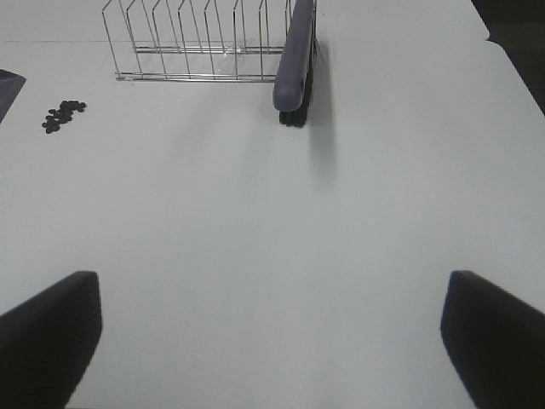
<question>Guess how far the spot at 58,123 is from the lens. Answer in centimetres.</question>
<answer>59.1 centimetres</answer>
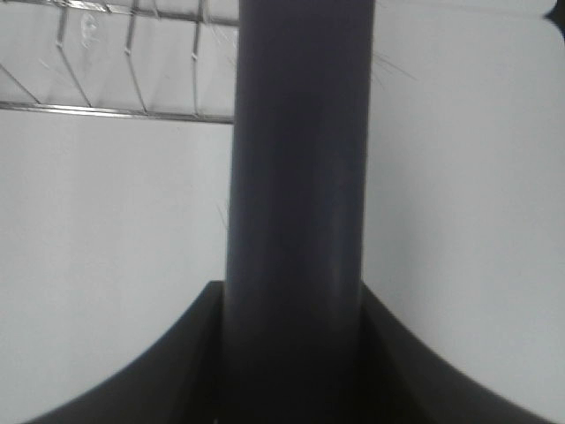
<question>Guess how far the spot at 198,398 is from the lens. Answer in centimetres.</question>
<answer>6.7 centimetres</answer>
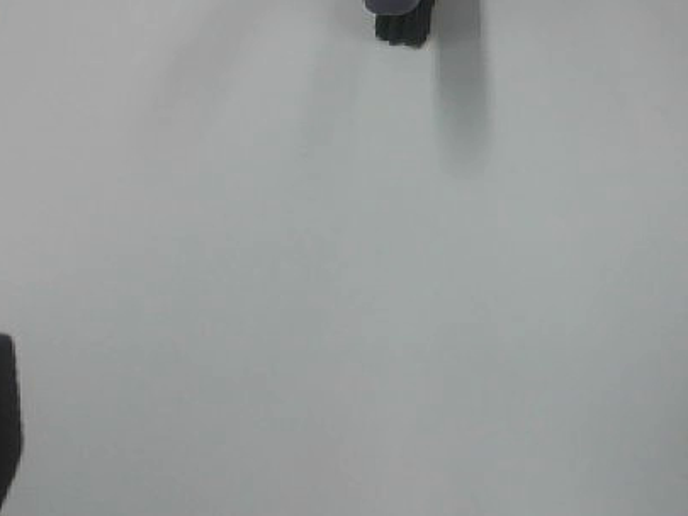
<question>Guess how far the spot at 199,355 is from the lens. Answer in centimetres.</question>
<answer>41.3 centimetres</answer>
